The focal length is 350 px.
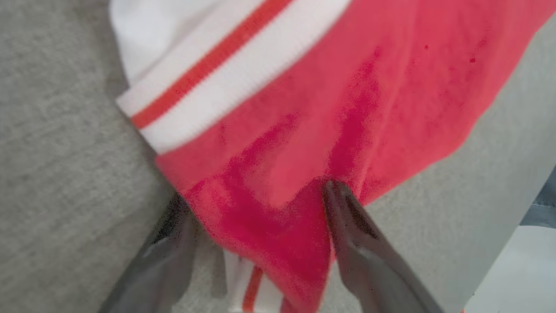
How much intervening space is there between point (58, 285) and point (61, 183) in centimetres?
2.4

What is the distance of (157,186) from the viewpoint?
0.087m

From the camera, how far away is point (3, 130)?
6.9cm

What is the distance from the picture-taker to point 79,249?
0.080 m

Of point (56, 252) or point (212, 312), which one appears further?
point (212, 312)

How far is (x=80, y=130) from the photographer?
3.01 inches

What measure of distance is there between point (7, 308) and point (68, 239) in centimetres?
1.9

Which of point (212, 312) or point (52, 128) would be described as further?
point (212, 312)

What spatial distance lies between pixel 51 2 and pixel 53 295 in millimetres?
66

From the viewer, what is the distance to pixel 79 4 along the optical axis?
0.073m

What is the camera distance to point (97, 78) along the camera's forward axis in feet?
0.251

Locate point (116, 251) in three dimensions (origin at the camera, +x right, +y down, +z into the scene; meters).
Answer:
(-0.039, 0.023, 0.084)

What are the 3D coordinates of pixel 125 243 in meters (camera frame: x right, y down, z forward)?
(-0.038, 0.021, 0.085)

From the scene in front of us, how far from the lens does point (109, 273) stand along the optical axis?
0.276ft

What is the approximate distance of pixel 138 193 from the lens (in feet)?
0.278

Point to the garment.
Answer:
(379, 38)

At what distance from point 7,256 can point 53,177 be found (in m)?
0.020
